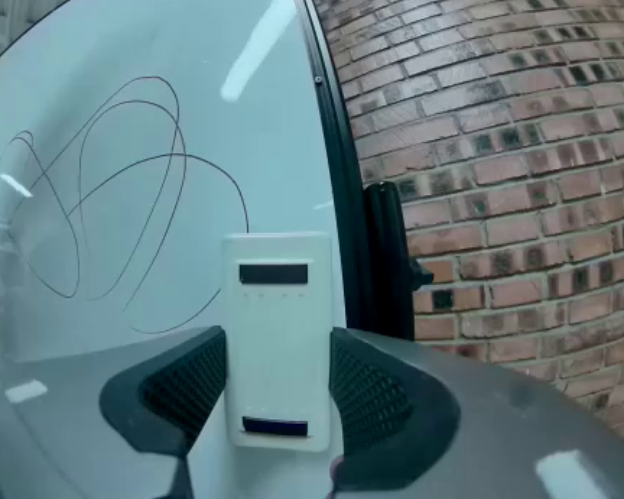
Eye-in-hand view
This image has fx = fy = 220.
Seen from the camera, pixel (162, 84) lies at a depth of 12.6 cm.
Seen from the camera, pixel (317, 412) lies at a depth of 9.5 cm.
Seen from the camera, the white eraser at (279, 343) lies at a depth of 9.5 cm.
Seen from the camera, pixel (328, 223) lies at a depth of 13.6 cm.
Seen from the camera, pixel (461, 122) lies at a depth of 39.9 cm.
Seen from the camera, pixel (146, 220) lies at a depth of 12.5 cm.
